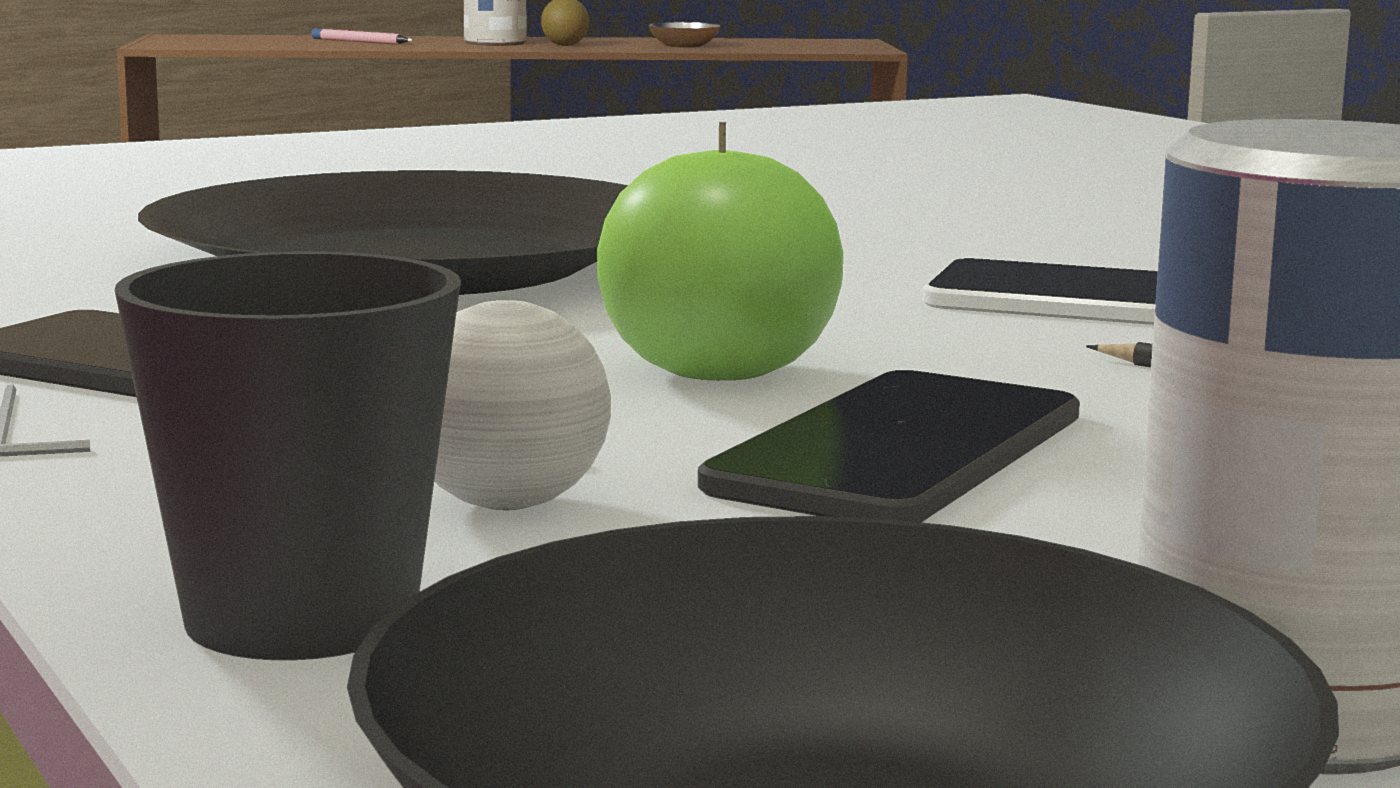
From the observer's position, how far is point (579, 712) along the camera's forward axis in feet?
1.352

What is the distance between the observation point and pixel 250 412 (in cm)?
44.7

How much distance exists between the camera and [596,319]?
81.7 centimetres

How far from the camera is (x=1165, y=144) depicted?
134.4 centimetres

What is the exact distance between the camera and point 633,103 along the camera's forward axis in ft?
16.583

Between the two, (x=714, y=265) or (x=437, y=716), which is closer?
(x=437, y=716)

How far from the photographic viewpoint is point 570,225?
3.184 ft

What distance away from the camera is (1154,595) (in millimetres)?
416

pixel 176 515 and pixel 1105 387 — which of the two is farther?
pixel 1105 387

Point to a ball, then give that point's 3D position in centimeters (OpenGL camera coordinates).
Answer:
(520, 407), at (-4.6, -0.3, -54.8)

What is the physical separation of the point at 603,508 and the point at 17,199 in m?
0.601

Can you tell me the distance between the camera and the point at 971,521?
1.886ft

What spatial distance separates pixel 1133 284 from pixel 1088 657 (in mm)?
458

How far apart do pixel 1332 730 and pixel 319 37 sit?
2328 millimetres

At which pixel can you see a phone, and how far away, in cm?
[890, 447], 61.5 cm

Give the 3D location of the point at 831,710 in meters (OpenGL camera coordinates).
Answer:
(0.027, -0.064, -0.428)

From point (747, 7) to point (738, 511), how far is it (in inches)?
169.14

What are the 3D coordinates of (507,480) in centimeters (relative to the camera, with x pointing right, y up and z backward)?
(-5.0, -2.3, -55.6)

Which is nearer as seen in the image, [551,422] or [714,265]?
[551,422]
